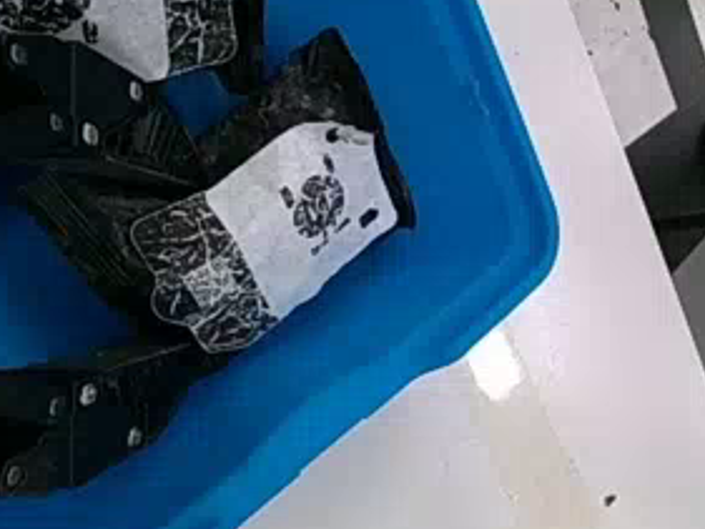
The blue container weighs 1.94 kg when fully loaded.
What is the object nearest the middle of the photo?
It is a dark packet with a black-and-white label on it.
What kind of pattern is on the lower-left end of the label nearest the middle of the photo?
Black and white irregular, crackle-like patches
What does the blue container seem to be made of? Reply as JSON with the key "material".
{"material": "plastic"}
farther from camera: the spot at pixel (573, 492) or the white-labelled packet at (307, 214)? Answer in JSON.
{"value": "spot at pixel (573, 492)"}
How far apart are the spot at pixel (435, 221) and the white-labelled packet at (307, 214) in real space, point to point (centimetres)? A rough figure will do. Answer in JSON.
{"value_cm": 6}
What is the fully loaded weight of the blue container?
1.94 kg
